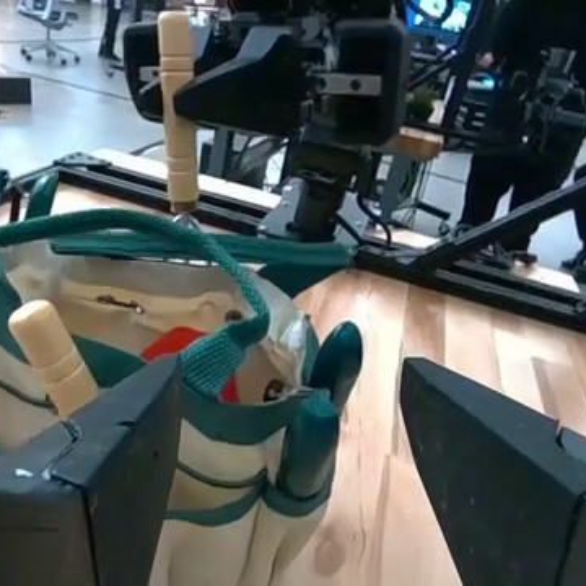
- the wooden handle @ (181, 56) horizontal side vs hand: Left.
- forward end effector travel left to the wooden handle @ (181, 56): 0.187 metres.
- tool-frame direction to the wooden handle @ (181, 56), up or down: Up.
